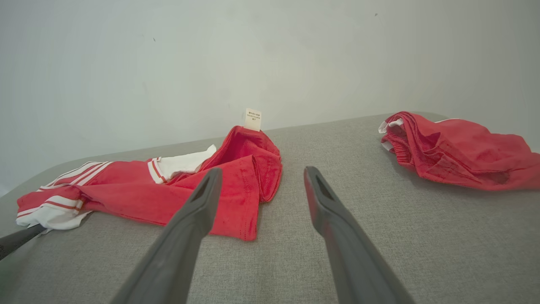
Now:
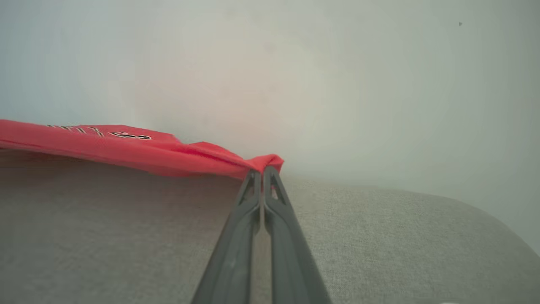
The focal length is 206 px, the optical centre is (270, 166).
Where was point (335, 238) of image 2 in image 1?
[333, 132]
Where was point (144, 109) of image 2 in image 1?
[203, 117]
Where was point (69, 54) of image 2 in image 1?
[150, 95]
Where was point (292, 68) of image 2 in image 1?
[289, 67]
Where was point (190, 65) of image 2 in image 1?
[229, 82]
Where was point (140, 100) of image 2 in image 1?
[199, 112]
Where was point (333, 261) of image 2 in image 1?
[333, 137]
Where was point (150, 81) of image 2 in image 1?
[205, 98]
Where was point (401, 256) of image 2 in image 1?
[364, 129]
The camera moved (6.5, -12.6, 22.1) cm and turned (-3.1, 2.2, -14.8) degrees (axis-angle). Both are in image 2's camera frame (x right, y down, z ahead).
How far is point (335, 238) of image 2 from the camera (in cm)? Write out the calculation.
Match in image 1: (333, 132)
Lens distortion: small
Without the rotation = (333, 132) rotated by (3.1, -2.2, 14.8) degrees = (333, 137)
Parallax in y = 137 - 238 = -101 px
Pixels from centre = 137 - 166 = -29 px
Depth = (focal length · move down - pixels from centre · move ahead) / parallax = (206 · (-12.6) - (-29) · 22.1) / (-101) = (-2595.6 - (-640.9)) / (-101) = -1954.7 / (-101) = 19.4 cm
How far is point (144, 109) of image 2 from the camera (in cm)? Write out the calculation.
Match in image 1: (203, 117)
Lens distortion: small
Without the rotation = (203, 117) rotated by (3.1, -2.2, 14.8) degrees = (210, 87)
Parallax in x = 210 - 144 = 66 px
Pixels from centre = 210 - 270 = -60 px
Depth = (focal length · move right - pixels from centre · move ahead) / parallax = (206 · 6.5 - (-60) · 22.1) / 66 = (1339 - (-1326)) / 66 = 2665 / 66 = 40.4 cm
